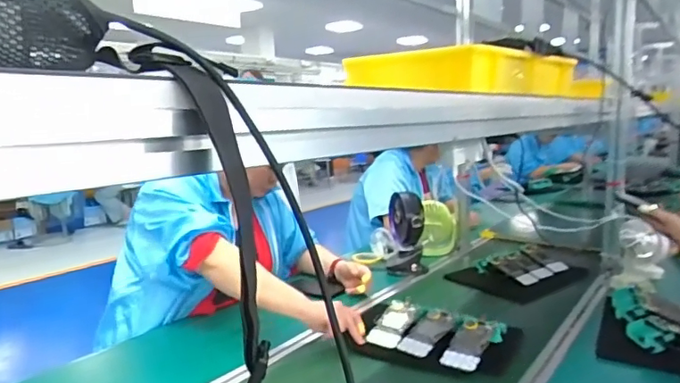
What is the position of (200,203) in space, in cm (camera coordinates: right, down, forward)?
(-33.3, 3.0, 127.1)

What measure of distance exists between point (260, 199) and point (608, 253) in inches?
45.21

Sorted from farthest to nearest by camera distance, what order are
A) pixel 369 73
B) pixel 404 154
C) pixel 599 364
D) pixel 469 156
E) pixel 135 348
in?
pixel 404 154 → pixel 135 348 → pixel 599 364 → pixel 369 73 → pixel 469 156

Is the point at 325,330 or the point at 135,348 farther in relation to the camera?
the point at 135,348

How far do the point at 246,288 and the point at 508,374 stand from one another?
2.950 ft

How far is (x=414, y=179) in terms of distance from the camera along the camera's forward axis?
7.746 ft

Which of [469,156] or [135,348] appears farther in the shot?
[135,348]

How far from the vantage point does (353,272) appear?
1.439 meters

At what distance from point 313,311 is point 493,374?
39.3cm

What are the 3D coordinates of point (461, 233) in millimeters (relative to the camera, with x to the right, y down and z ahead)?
(445, 153, 1937)

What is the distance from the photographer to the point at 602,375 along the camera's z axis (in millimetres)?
1150

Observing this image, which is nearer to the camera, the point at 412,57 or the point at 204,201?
the point at 412,57

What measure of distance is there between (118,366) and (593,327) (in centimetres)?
113.2

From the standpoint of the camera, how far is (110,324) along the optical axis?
1364 millimetres

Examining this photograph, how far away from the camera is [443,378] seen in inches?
41.02

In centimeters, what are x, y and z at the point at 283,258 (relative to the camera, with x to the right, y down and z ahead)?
(-17.1, 20.3, 161.1)

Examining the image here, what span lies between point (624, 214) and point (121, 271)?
1.399 metres

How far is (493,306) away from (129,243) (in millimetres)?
1009

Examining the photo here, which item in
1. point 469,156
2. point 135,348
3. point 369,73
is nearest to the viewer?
point 469,156

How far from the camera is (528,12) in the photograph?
7.741 ft

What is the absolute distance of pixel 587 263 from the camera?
1903mm

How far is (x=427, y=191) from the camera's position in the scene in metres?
2.514

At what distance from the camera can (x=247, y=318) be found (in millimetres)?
316
